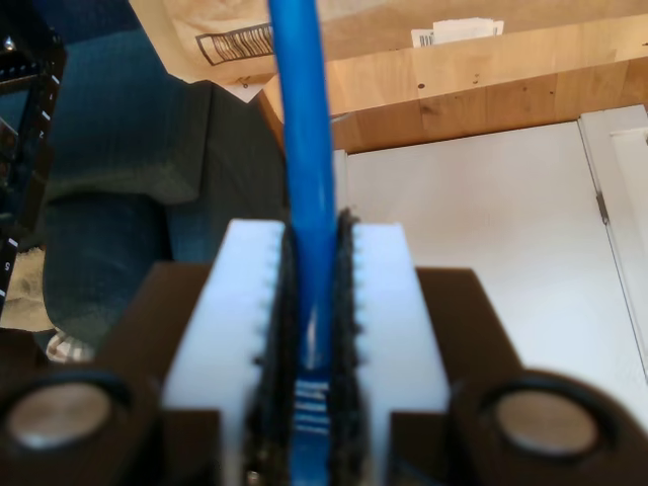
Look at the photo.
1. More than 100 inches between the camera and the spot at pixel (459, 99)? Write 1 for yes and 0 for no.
0
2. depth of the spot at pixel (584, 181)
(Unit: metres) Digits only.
2.085
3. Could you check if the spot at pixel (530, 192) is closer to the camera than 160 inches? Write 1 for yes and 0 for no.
1
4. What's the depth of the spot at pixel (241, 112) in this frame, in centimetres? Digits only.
162.6
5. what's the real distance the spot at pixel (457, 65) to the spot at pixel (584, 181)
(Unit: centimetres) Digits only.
154.4
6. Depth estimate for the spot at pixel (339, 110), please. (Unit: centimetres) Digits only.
76.7
